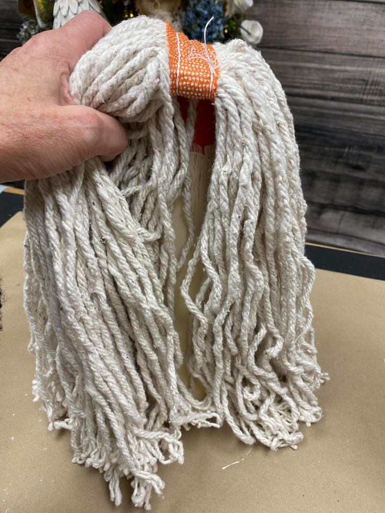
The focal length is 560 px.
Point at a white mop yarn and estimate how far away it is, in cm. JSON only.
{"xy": [138, 269], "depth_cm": 42.6}
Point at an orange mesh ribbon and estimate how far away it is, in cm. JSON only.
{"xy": [191, 67], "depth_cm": 39.6}
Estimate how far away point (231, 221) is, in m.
0.425
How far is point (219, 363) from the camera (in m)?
0.491
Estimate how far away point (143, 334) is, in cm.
45.0
